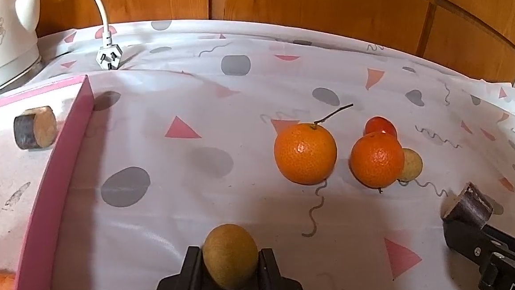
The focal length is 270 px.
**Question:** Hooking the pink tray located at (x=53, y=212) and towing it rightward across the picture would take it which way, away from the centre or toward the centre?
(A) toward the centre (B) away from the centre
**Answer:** (A)

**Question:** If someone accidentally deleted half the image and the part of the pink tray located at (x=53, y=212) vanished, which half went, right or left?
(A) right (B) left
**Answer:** (B)

